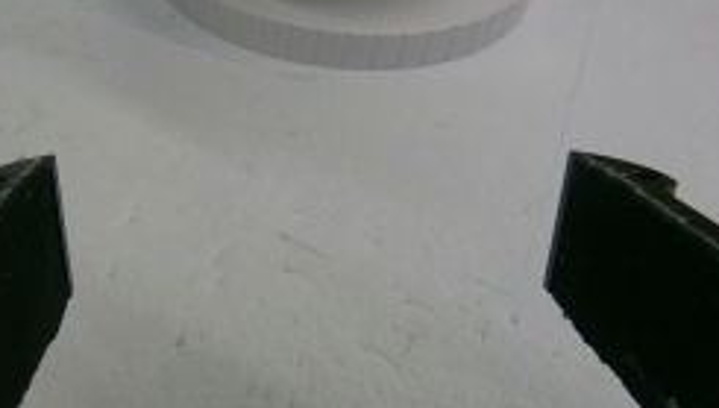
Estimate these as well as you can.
Query: how far away is the spot at <365, 292> from the camera in this shot
Result: approximately 171 mm
Query: distance from camera to the spot at <397, 19>?
Result: approximately 235 mm
Query: Is the spot at <468, 271> further away from the camera than the spot at <177, 347>?
Result: yes
Query: Camera distance of the spot at <576, 297>?
Result: approximately 109 mm
Query: Guess how far the spot at <230, 262> is from the lens.
Result: approximately 170 mm
Query: Depth reading at the spot at <177, 362>?
Result: approximately 148 mm
Query: How long would a straight line from the spot at <230, 262> to the spot at <397, 19> be?
Result: approximately 115 mm
